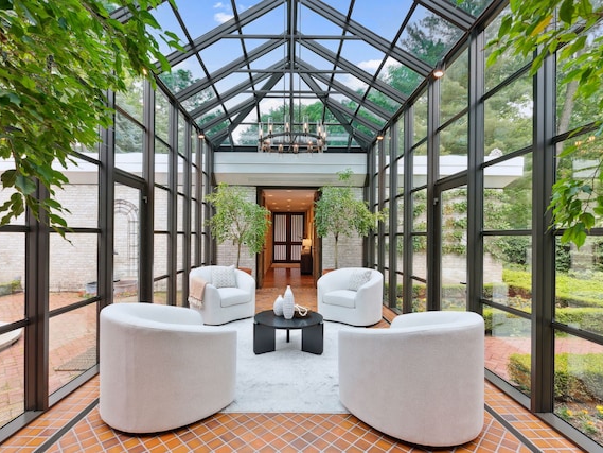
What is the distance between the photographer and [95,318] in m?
3.51

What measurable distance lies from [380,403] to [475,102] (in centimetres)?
332

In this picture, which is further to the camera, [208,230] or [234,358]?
[208,230]

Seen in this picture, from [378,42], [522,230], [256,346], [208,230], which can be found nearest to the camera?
[522,230]

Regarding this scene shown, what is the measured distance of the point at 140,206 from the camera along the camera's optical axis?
4460 mm

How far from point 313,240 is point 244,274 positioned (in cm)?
511

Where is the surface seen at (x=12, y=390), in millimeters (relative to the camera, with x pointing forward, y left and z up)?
(2473, 2260, -1282)

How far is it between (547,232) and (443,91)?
2704mm

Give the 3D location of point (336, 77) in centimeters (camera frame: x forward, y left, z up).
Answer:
(621, -65, 280)

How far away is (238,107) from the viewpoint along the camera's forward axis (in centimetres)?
716

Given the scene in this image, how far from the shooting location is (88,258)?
3.38 metres

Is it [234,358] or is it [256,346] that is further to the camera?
[256,346]

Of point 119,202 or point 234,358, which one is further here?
point 119,202

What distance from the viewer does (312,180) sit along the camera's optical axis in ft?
28.2

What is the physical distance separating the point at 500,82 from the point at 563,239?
2.94m

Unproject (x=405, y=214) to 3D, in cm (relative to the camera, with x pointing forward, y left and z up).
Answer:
(579, -180, 20)

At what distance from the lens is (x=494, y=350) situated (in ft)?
11.5

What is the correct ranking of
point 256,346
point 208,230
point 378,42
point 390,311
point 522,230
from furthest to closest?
1. point 208,230
2. point 390,311
3. point 378,42
4. point 256,346
5. point 522,230

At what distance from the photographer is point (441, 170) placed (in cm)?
465

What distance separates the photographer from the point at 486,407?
2850 mm

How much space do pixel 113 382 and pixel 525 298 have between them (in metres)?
3.48

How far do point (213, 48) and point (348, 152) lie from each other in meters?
4.31

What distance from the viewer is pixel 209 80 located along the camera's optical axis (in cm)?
575
